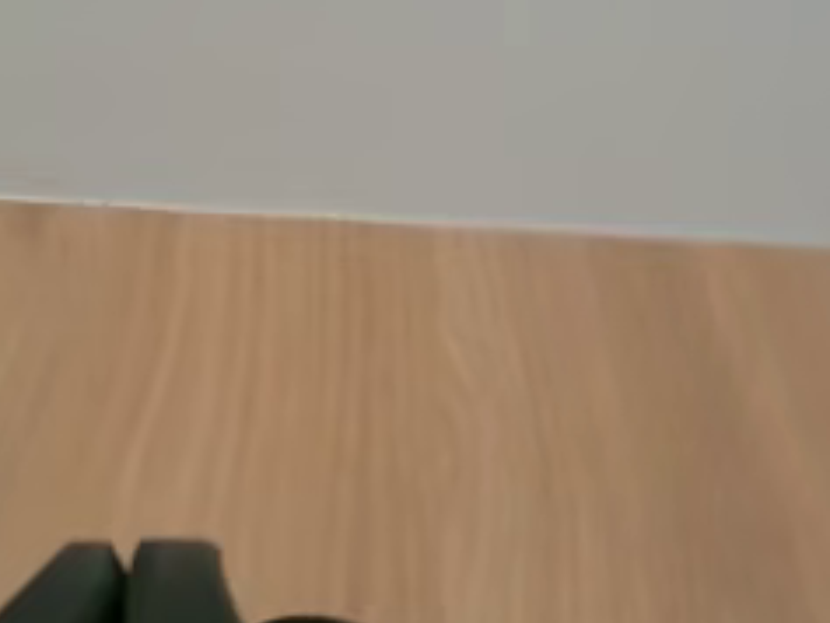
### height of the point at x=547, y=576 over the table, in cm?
0.0cm

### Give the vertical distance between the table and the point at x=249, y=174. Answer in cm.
1.5cm

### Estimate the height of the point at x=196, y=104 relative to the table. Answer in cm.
3.9cm

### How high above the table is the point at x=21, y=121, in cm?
2.9cm

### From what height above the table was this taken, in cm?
23.1cm

